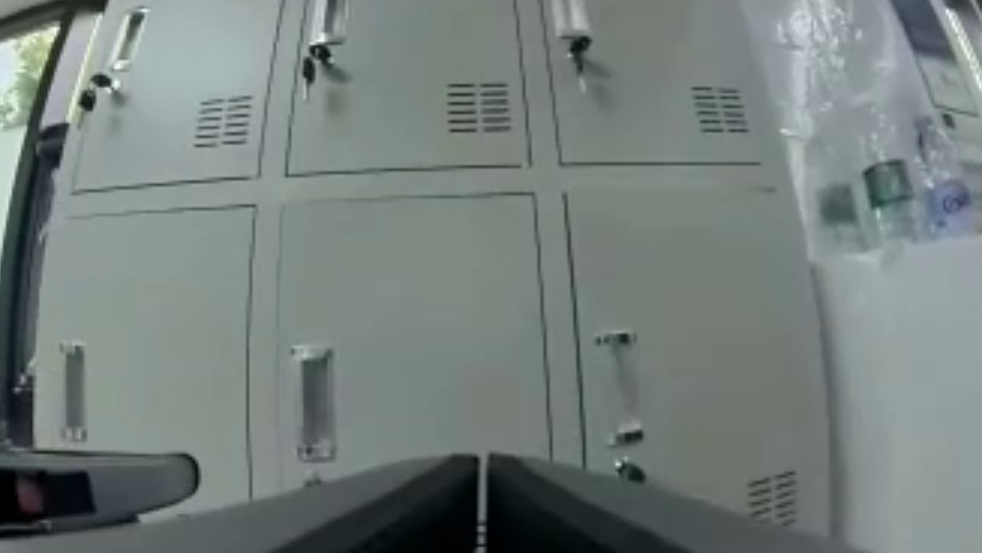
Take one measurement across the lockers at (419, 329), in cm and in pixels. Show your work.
Actual span ≈ 25.8 cm
Edges: (277, 339), (540, 321)
Apparent span = √((540 - 277)² + (339 - 321)²) = 264 px
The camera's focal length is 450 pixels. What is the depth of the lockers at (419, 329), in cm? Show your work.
Distance from the camera = focal length · actual span / apparent span = 450 · 25.8 / 264 = 44.0 cm
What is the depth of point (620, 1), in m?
0.532
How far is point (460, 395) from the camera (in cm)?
41.0
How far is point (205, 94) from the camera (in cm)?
47.8
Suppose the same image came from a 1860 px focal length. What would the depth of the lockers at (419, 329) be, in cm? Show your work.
Distance from the camera = focal length · actual span / apparent span = 1860 · 25.8 / 264 = 181.8 cm
